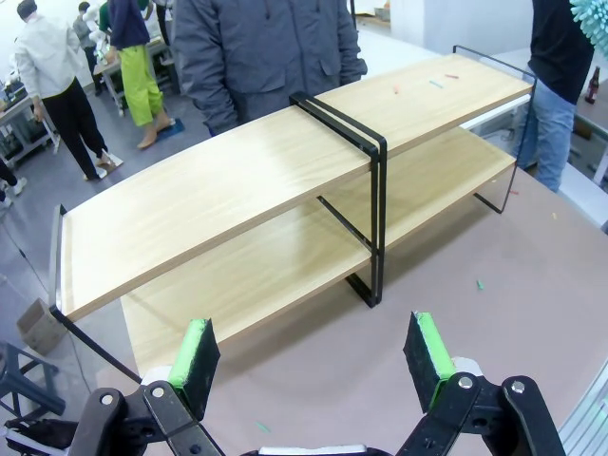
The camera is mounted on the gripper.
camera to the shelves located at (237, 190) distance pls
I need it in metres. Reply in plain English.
From the lens, the shelves located at (237, 190) is about 0.394m away.
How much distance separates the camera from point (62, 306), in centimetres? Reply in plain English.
Measured from the camera, point (62, 306) is 31.3cm away.
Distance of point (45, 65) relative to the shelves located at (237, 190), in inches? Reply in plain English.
The distance from the shelves located at (237, 190) to point (45, 65) is 76.8in.
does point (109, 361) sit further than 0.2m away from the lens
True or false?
True
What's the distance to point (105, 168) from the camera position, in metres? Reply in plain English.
Along the camera's viewing axis, point (105, 168) is 2.318m out.
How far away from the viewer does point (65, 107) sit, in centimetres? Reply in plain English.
The range from the camera to point (65, 107) is 171.0cm.
